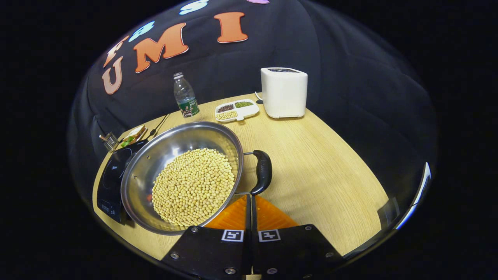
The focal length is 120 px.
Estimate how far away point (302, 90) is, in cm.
29.5
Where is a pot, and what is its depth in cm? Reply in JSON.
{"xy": [183, 175], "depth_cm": 22.9}
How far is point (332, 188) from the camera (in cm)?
16.9
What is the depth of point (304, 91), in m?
0.300
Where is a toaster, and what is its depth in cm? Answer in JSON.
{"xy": [284, 92], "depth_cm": 30.6}
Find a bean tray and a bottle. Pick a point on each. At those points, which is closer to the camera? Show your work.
Bean tray: at (237, 110), depth ≈ 42.9 cm
Bottle: at (185, 95), depth ≈ 30.6 cm
Compare the depths: 30.6 < 42.9
Closer: bottle
